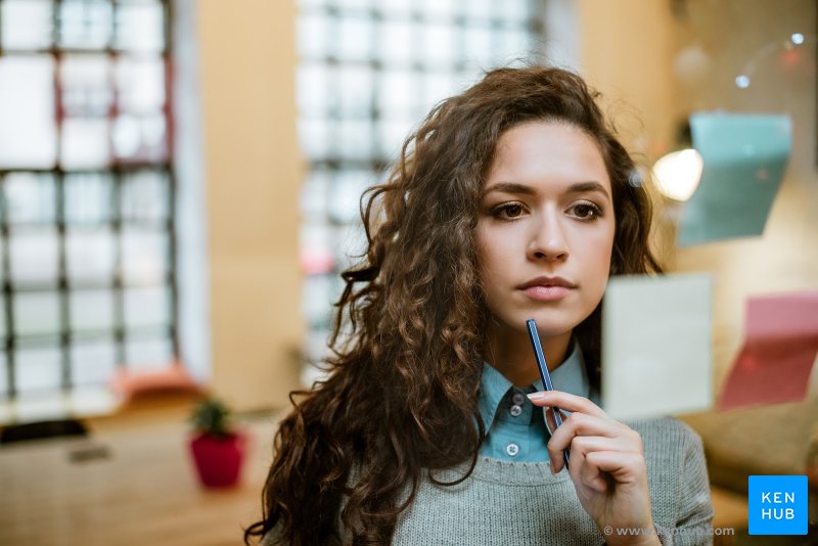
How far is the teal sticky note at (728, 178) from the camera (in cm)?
69.5
